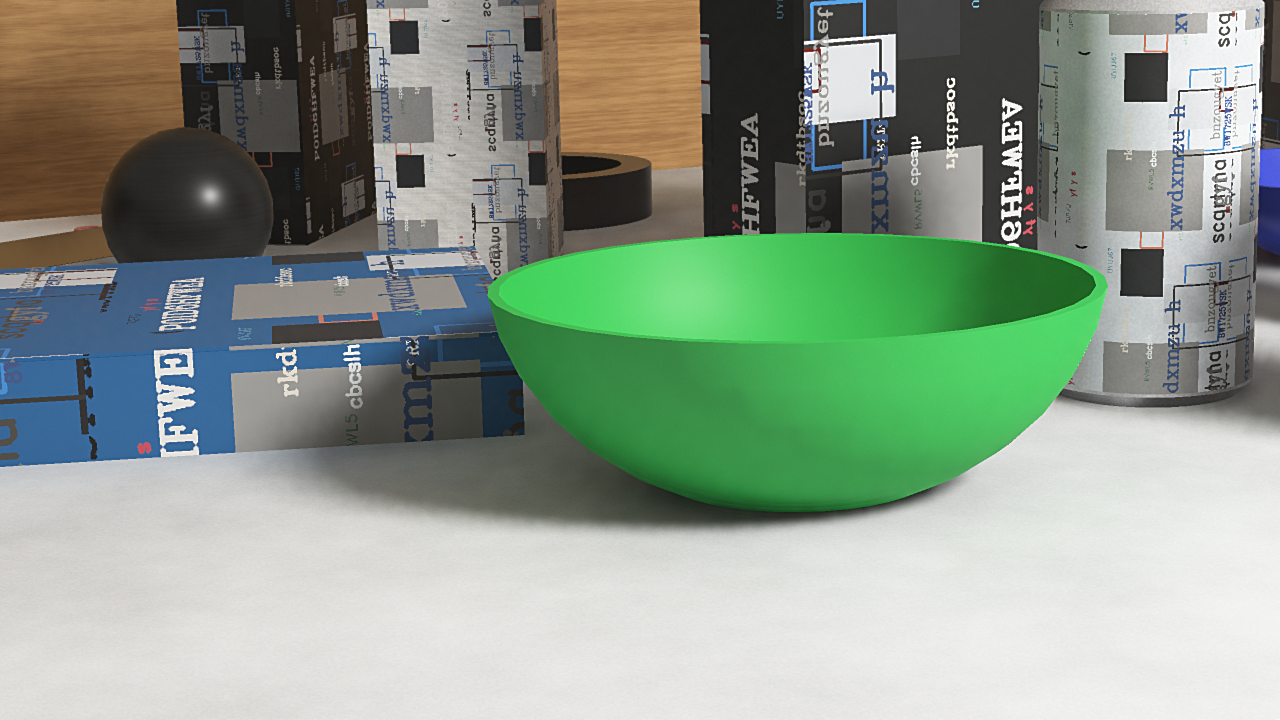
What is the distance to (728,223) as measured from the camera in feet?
2.716

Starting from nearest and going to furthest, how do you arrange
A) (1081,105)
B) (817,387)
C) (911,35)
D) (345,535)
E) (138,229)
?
(817,387), (345,535), (1081,105), (911,35), (138,229)

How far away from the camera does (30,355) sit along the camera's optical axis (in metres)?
0.654

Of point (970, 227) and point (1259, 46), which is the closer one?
point (1259, 46)

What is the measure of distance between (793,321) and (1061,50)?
0.369 ft

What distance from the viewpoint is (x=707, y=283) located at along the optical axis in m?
0.686

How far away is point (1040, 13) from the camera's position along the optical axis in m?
0.696

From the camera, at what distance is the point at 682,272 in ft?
2.243

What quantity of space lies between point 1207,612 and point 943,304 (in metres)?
0.185

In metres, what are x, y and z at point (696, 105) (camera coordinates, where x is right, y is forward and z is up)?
(0.037, 1.495, 0.165)

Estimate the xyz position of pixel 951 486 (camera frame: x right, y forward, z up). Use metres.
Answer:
(0.082, 0.610, -0.033)

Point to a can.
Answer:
[1155,188]

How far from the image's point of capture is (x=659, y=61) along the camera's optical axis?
147.9 cm

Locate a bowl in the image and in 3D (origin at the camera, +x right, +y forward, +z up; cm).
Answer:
(798,393), at (3.7, 53.9, -0.8)

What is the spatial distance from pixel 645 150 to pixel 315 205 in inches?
18.70

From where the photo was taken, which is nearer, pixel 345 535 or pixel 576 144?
pixel 345 535

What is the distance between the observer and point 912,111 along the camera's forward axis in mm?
811

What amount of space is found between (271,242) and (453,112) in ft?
0.510

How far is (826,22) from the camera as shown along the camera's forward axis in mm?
782
